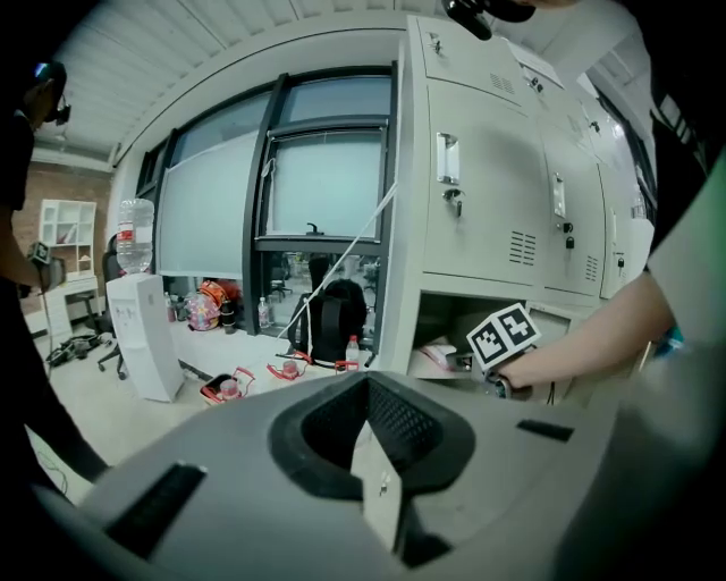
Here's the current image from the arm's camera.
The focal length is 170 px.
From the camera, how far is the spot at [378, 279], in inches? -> 41.0 inches
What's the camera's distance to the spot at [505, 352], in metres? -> 0.189 metres
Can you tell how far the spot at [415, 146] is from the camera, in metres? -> 0.250 metres
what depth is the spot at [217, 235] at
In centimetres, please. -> 110.2 centimetres
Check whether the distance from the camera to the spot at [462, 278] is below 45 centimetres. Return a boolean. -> true
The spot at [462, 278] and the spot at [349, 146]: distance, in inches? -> 44.7 inches
